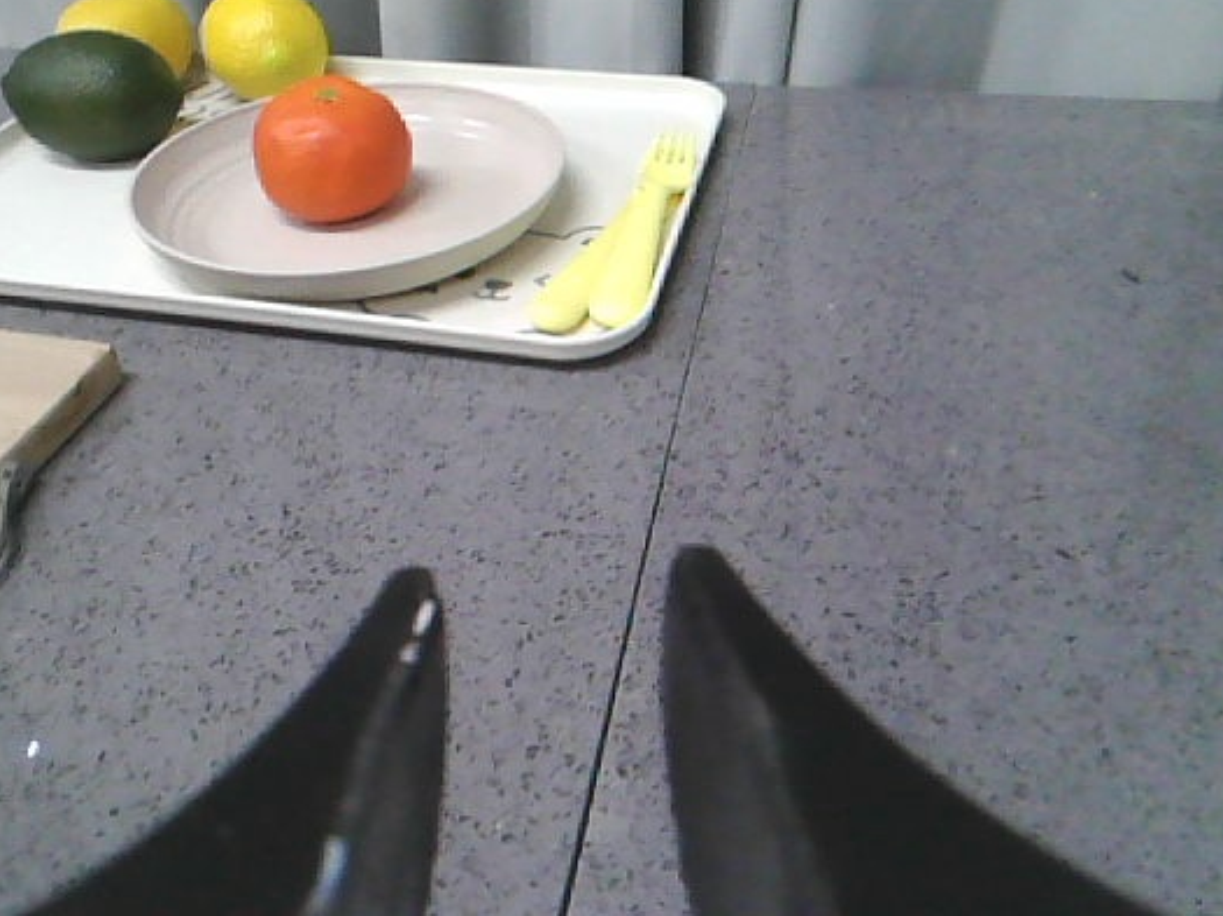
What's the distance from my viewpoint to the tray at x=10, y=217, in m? It's about 0.562 meters away.
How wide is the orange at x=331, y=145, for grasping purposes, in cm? I'd say 6.9 centimeters.
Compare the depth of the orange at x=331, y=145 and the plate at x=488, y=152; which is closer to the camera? The orange, it seems.
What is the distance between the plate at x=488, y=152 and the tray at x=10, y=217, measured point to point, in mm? roughly 236 millimeters
